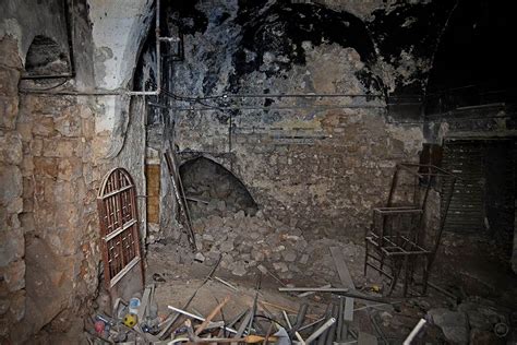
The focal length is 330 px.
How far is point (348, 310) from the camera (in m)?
4.20
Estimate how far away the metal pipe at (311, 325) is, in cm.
384.7
